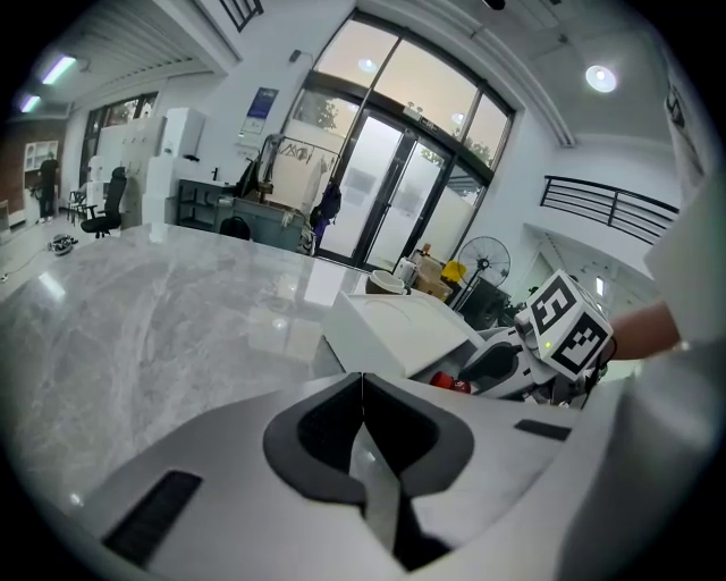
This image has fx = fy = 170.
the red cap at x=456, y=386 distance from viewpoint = 0.2 m.
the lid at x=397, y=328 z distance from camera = 0.2 m.
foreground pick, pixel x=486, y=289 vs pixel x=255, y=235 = Pixel x=255, y=235.
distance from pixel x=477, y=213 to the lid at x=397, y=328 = 3.7 m.
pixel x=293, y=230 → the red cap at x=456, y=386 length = 2.1 m.
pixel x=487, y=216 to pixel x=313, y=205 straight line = 3.0 m.
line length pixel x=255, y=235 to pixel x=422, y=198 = 2.6 m.
